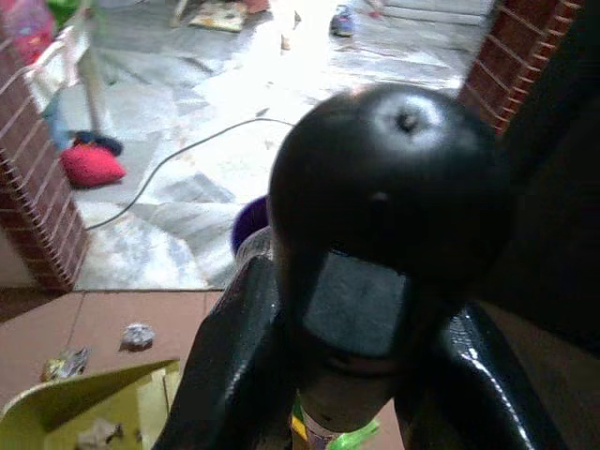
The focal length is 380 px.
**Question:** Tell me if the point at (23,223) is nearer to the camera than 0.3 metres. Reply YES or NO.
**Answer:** NO.

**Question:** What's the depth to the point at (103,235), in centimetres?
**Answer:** 102.7 centimetres or so.

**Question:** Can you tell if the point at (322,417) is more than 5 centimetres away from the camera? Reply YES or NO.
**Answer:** YES.

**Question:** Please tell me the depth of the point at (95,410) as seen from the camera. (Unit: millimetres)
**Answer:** The depth is 677 millimetres.

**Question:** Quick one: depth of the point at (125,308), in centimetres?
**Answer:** 89.6 centimetres.

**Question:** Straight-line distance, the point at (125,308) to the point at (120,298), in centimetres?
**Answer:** I'd say 3.1 centimetres.

